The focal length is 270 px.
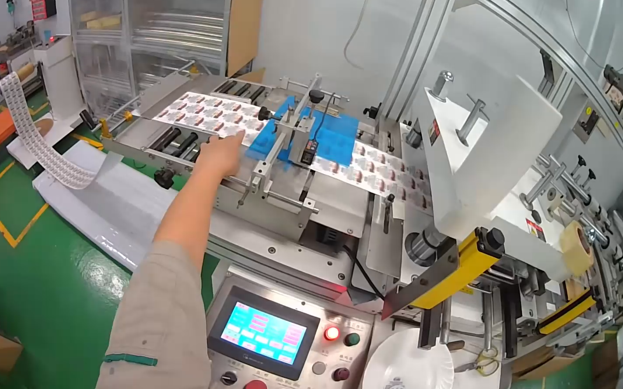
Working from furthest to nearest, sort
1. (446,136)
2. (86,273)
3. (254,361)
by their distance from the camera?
1. (86,273)
2. (446,136)
3. (254,361)

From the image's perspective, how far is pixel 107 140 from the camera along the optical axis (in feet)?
1.72

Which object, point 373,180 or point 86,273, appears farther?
point 86,273

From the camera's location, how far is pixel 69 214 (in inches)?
47.40

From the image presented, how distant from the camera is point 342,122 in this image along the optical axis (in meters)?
0.75

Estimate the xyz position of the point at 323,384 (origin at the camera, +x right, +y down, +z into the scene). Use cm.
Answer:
(4.0, 39.6, 46.0)

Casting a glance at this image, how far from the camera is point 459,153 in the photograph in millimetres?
466

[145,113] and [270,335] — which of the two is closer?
[270,335]

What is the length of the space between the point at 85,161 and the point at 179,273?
1.95 m

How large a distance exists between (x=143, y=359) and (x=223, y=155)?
363 mm

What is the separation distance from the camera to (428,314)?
45.7 centimetres

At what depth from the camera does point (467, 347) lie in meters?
0.57

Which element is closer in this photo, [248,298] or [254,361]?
[254,361]

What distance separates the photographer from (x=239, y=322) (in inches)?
19.41

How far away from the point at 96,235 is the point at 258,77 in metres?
1.41

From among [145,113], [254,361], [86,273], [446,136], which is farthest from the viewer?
[86,273]

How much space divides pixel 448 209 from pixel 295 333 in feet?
1.25

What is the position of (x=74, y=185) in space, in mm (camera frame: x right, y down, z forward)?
(-1558, -41, 1281)

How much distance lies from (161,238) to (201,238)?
0.06 m

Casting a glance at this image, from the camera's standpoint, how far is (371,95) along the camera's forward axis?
77.46 inches

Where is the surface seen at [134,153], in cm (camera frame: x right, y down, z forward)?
(-40.0, -9.1, 51.5)

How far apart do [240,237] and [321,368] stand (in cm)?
32.8

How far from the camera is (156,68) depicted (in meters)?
1.35
